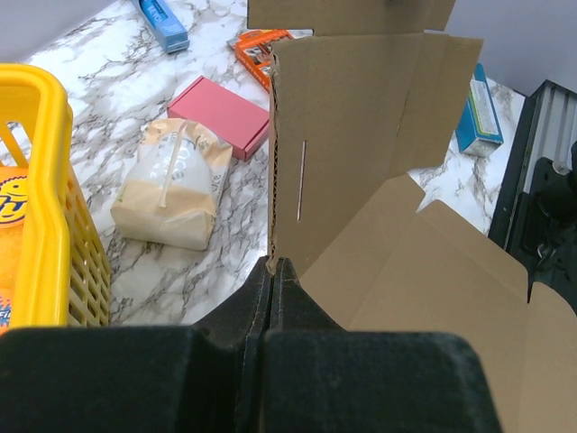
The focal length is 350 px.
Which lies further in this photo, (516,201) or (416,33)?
(516,201)

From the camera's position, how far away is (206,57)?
570 millimetres

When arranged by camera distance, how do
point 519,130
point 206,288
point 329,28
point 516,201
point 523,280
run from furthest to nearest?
point 519,130 > point 516,201 > point 523,280 > point 206,288 > point 329,28

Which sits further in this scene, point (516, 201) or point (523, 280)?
point (516, 201)

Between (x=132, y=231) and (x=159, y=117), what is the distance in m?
0.193

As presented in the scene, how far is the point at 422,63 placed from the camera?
1.226 ft

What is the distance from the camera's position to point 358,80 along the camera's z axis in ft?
0.851

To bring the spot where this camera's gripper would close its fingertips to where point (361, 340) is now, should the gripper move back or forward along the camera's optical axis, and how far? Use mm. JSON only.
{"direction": "back", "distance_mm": 116}

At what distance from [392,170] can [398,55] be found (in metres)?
0.200

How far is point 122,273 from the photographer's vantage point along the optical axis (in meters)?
0.391

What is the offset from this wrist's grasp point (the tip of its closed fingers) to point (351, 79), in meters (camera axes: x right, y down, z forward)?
(0.049, -0.118, 0.099)

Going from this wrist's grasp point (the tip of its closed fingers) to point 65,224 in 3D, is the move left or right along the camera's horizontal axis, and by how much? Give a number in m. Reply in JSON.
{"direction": "left", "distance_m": 0.100}

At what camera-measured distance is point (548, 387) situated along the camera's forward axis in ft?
1.313

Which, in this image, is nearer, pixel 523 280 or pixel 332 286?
pixel 332 286

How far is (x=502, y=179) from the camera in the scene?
561 mm

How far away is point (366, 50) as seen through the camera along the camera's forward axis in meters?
0.250

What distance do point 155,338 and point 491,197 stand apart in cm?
60.1

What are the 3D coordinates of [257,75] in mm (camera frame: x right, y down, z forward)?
(-53, -228, 553)

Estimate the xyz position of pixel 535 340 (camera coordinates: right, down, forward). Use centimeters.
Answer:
(30.1, 14.7, 42.8)

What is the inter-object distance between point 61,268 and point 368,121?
0.256 m

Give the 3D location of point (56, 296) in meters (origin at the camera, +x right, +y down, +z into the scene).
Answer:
(-0.099, 0.032, 0.147)

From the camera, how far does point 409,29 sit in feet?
0.987

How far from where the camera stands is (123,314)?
0.372 metres

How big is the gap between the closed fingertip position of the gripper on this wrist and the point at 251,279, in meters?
0.035

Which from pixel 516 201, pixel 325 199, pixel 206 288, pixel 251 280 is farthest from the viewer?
pixel 516 201

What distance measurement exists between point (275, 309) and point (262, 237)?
1.164 ft

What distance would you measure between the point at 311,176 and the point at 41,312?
17.2 centimetres
